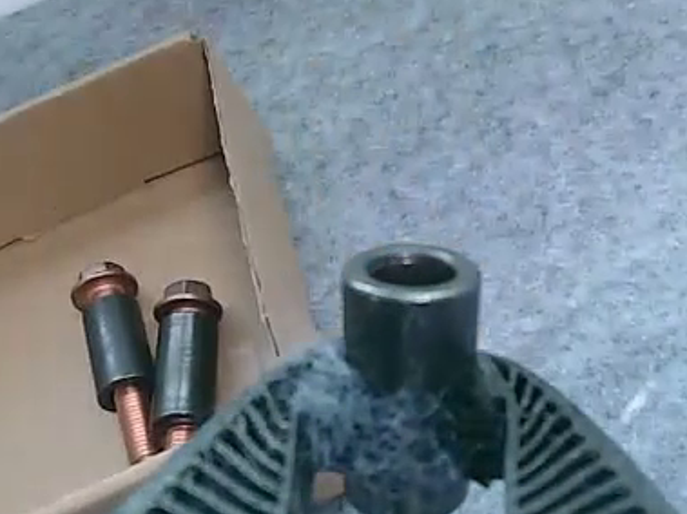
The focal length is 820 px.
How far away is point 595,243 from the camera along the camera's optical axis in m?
0.241

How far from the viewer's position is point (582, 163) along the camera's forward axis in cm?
25.8

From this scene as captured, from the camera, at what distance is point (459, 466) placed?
10.8 centimetres

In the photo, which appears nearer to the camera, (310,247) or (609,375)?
(609,375)

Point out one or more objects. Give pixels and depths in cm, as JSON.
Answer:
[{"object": "box", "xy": [53, 321], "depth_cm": 30.6}, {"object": "black sleeve", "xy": [406, 321], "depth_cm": 10.2}]

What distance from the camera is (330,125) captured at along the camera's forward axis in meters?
0.311

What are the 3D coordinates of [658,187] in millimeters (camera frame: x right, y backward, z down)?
(97, -243, -21)

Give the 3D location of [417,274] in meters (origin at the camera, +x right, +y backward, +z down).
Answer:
(0.010, -0.112, 0.002)

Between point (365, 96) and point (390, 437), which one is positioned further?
point (365, 96)

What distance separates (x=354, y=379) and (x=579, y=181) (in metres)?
0.169

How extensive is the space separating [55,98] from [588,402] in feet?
0.658

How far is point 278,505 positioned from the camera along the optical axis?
95 millimetres

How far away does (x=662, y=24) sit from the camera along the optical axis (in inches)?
10.92

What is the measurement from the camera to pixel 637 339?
220mm

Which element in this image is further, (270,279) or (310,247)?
(310,247)

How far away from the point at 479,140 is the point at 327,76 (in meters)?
0.078

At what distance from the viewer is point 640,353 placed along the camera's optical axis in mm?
217

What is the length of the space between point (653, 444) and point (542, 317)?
0.048m
